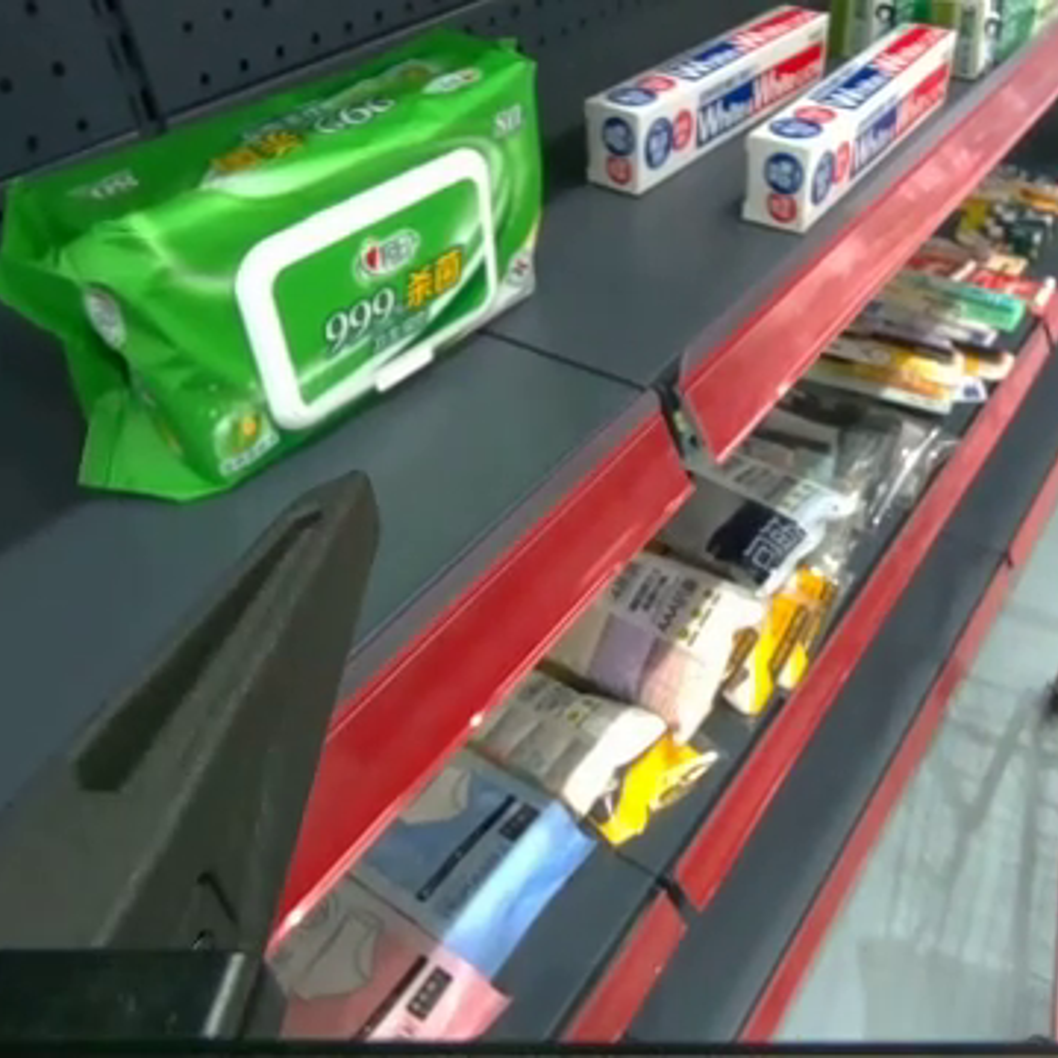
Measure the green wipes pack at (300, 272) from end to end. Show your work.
Real span ≈ 18.5 cm
Edges: (69, 354), (540, 187)
Span in pixels = √((540 − 69)² + (354 − 187)²) = 500 px
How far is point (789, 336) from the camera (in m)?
0.44
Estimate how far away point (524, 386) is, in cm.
38.5
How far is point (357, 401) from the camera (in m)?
0.37
